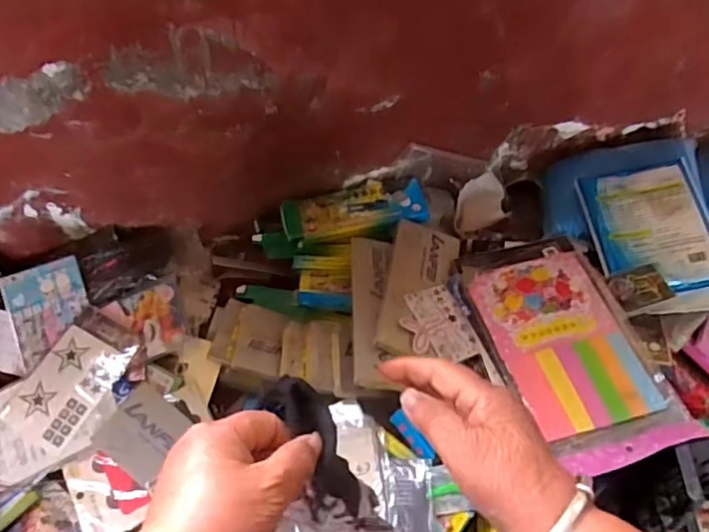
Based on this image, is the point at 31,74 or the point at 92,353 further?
the point at 92,353

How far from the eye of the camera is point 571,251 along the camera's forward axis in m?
0.802

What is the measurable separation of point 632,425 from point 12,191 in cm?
78.1

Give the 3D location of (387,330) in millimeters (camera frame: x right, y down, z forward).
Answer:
(39, 76, 712)

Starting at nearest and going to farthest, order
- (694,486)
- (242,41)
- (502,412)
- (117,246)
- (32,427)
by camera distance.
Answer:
(502,412) < (694,486) < (242,41) < (32,427) < (117,246)

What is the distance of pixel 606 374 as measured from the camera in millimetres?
680

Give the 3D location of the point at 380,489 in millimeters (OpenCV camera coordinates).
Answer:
(30, 251, 680)

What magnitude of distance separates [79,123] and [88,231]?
8.05 inches

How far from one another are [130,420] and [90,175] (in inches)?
12.33

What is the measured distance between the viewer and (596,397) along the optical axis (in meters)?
0.662

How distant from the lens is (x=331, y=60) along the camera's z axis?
0.709 metres

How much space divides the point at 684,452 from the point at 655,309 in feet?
0.642

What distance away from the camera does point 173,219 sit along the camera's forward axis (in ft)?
2.878

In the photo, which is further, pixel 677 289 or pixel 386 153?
pixel 386 153

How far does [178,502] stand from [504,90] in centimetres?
68.8

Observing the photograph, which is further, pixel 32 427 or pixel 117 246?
pixel 117 246

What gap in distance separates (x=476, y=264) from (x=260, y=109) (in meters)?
0.342

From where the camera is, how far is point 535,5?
0.696m

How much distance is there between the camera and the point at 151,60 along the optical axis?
65.7 centimetres

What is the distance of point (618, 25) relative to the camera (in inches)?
29.16

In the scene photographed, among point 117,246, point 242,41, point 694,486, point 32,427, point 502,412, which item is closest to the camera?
point 502,412

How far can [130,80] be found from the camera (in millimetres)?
669

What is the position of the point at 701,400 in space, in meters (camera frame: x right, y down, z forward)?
(0.396, 0.154, 0.692)
